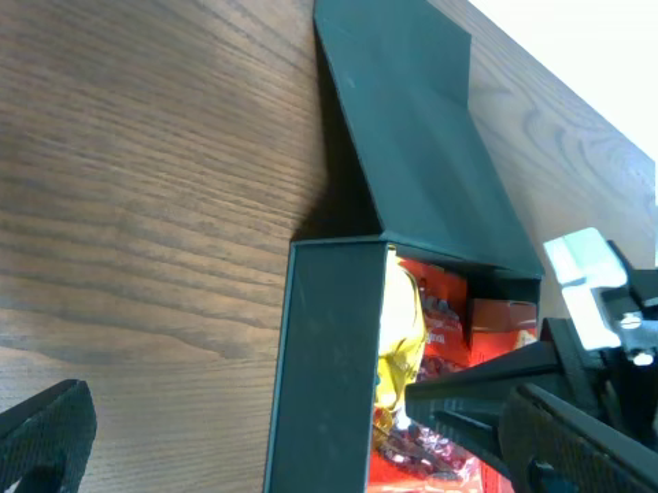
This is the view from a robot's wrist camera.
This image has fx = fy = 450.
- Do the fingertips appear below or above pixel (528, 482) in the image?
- Above.
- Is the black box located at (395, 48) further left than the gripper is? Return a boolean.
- False
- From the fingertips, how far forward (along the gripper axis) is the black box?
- 33.6 centimeters.
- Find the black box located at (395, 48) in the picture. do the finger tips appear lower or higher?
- Lower.
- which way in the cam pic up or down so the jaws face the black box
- Up.
